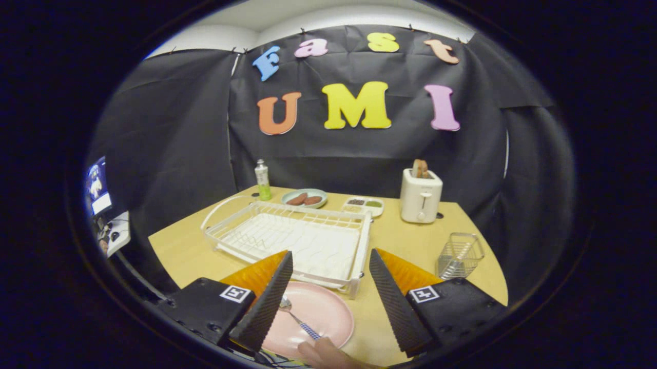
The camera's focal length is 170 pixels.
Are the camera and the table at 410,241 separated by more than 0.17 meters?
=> yep
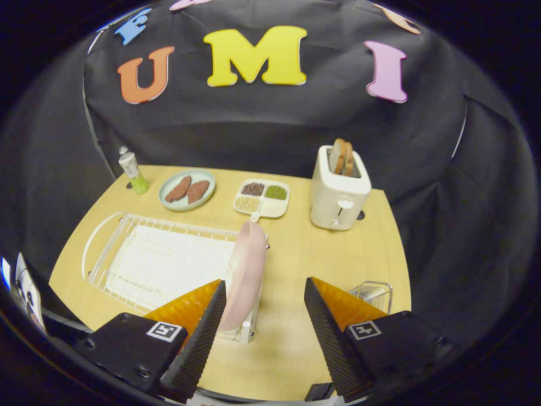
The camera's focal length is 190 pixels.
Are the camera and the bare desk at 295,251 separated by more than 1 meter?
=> nope
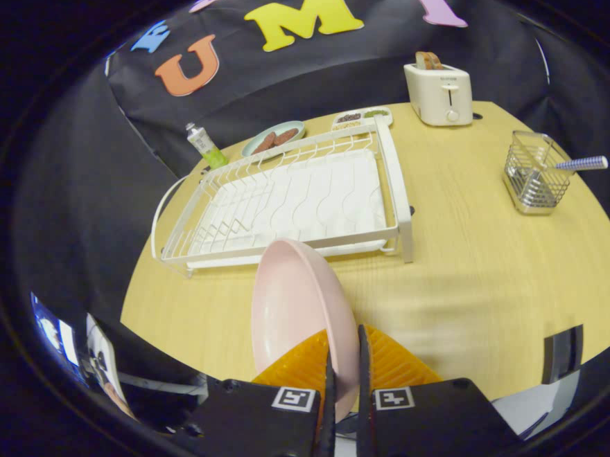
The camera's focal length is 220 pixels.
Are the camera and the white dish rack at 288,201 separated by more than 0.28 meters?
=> yep
